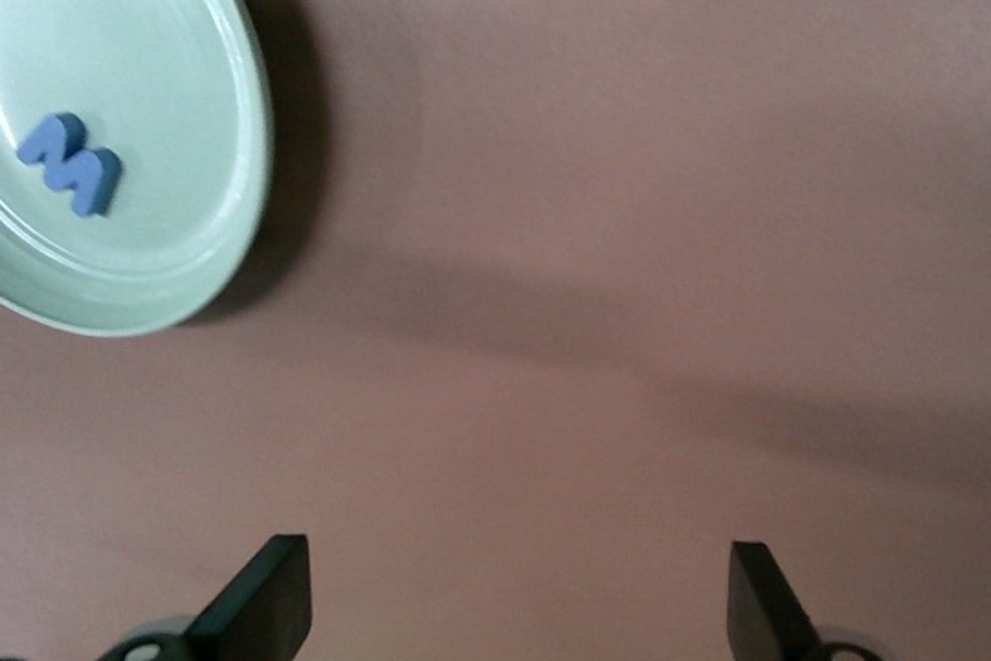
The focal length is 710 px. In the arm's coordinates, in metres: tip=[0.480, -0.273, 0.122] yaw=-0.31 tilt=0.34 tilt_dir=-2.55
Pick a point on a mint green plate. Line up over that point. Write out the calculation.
Mint green plate: at (109, 13)
Spot straight below the gripper: (607, 355)
Offset right in the picture ~ -0.192 m
Offset up in the picture ~ 0.132 m
Picture right, in the arm's axes = (cos(yaw), sin(yaw)) = (cos(-0.31), sin(-0.31)) = (0.952, -0.305)
Picture up, in the arm's axes = (-sin(yaw), cos(yaw)) = (0.305, 0.952)
Move = offset right * picture right + offset up * picture up = -0.192 * (0.952, -0.305) + 0.132 * (0.305, 0.952) = (-0.143, 0.184) m
Target = tip + move = (0.480, -0.273) + (-0.143, 0.184) = (0.337, -0.089) m
Distance to move = sqrt((-0.143)**2 + 0.184**2) = 0.233 m
Lined up already (within 0.02 m)? 0.233 >= 0.02, so no
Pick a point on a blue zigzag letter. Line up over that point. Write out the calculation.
Blue zigzag letter: at (89, 171)
Spot straight below the gripper: (607, 355)
Offset right in the picture ~ -0.212 m
Offset up in the picture ~ 0.072 m
Picture right, in the arm's axes = (cos(yaw), sin(yaw)) = (cos(-0.31), sin(-0.31)) = (0.952, -0.305)
Picture up, in the arm's axes = (-sin(yaw), cos(yaw)) = (0.305, 0.952)
Move = offset right * picture right + offset up * picture up = -0.212 * (0.952, -0.305) + 0.072 * (0.305, 0.952) = (-0.180, 0.133) m
Target = tip + move = (0.480, -0.273) + (-0.180, 0.133) = (0.300, -0.140) m
Distance to move = sqrt((-0.180)**2 + 0.133**2) = 0.224 m
Lined up already (within 0.02 m)? 0.224 >= 0.02, so no
